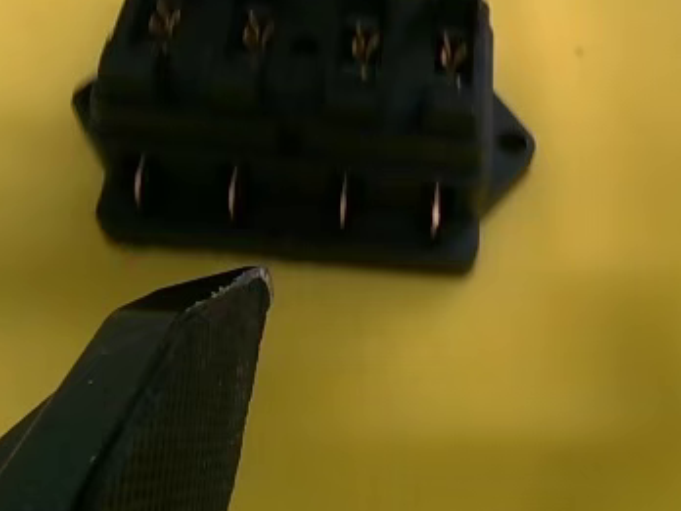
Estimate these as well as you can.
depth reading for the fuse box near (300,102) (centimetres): 12.3
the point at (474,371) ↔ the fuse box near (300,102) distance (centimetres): 5.3
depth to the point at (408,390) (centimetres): 12.9
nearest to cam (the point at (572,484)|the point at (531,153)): point at (572,484)
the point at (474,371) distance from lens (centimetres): 13.1
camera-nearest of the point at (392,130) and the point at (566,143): point at (392,130)
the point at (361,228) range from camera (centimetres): 13.5
